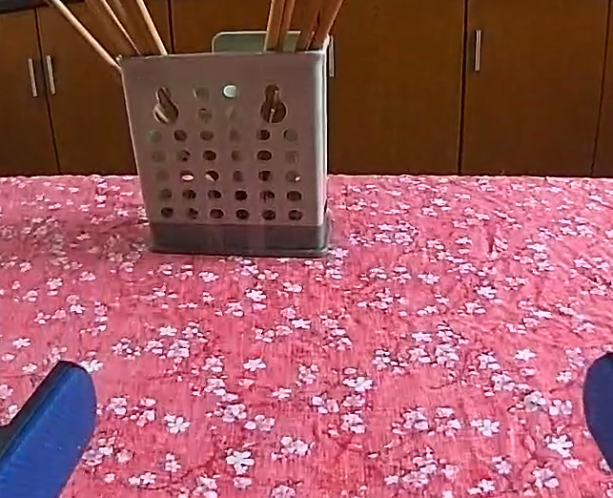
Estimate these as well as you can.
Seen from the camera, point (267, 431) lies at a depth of 26.9 cm.
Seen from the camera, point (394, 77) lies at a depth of 147.0 cm.
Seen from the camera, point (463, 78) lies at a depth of 146.4 cm.
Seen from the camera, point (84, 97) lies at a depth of 149.4 cm.
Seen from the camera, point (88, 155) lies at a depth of 158.1 cm.
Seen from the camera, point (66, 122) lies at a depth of 153.1 cm.
